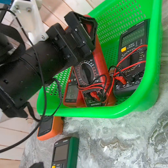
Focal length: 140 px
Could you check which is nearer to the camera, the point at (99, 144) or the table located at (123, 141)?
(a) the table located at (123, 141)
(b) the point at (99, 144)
(a)

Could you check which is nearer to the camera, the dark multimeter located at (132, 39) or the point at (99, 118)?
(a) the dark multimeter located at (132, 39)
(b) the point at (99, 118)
(a)

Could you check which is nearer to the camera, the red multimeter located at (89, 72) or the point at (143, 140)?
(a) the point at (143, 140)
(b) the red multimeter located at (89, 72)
(a)

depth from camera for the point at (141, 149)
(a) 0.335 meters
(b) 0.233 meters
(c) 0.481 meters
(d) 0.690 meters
(b)

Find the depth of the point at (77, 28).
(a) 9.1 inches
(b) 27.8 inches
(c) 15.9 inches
(a)

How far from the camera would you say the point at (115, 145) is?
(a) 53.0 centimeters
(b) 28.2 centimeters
(b)

